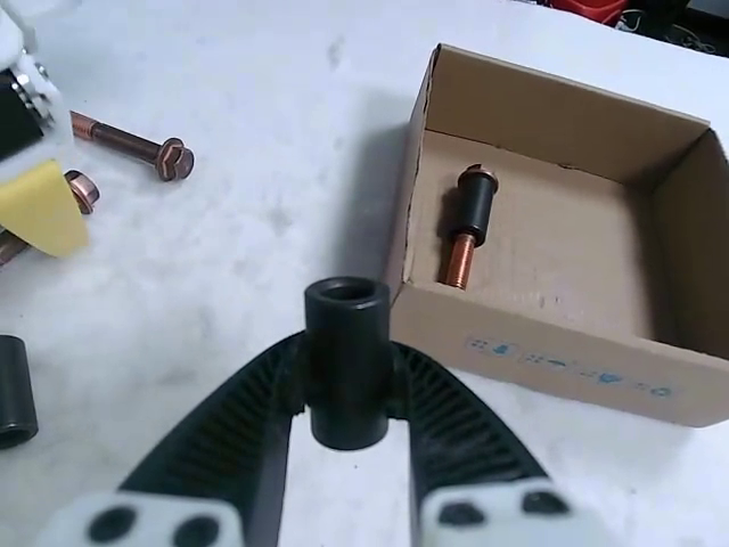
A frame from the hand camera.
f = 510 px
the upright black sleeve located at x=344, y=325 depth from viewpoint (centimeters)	11.4
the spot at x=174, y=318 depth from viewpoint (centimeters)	19.9
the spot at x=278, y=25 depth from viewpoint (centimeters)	31.2
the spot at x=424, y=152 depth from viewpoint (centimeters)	27.3
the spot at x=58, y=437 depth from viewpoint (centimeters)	16.9
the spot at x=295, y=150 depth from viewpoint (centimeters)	25.8
